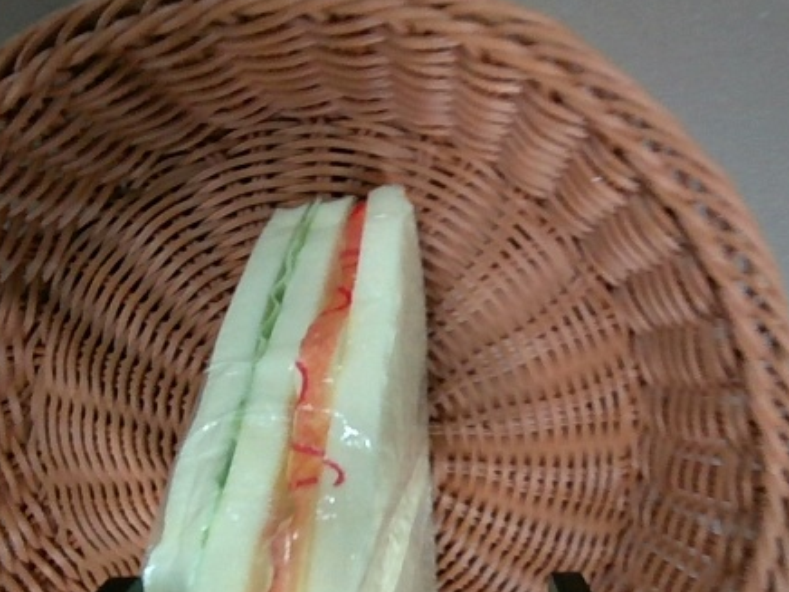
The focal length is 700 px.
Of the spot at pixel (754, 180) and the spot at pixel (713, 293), the spot at pixel (713, 293) is higher.
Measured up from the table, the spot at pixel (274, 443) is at 9.7 cm.
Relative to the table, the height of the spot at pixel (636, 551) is 1.9 cm.
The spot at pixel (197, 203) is 1.8 cm above the table.
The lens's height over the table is 24.9 cm.
